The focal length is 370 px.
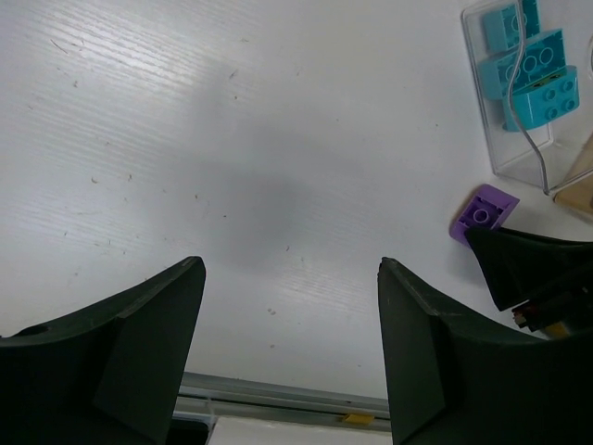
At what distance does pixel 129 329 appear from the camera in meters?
0.090

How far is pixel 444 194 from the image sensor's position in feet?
1.146

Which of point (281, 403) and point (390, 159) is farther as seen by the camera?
point (281, 403)

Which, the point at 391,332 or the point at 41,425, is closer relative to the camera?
the point at 41,425

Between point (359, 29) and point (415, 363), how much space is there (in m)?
0.268

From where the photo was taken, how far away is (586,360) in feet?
0.131

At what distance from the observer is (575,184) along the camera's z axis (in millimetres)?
383

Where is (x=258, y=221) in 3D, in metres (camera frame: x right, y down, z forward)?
(-0.033, -0.004, 0.315)

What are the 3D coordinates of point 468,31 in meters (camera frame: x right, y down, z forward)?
(0.144, -0.163, 0.301)

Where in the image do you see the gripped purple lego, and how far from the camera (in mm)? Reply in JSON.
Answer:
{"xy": [483, 212], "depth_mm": 346}

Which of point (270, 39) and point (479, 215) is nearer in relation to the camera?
point (270, 39)

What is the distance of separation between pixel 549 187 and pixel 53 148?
456mm

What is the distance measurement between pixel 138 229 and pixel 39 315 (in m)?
0.112

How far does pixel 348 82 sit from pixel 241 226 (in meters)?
0.149

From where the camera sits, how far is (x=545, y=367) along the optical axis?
45mm

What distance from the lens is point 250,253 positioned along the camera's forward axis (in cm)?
32.4

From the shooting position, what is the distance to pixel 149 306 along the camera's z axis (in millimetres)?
102

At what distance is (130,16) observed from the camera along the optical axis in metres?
0.245
